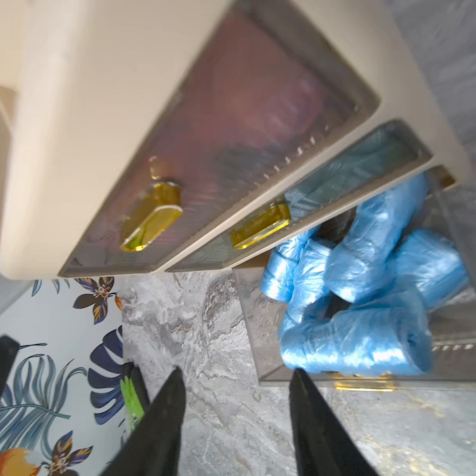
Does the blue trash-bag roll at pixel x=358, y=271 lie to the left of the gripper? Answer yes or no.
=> no
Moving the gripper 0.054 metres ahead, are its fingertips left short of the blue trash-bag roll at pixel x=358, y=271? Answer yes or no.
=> yes
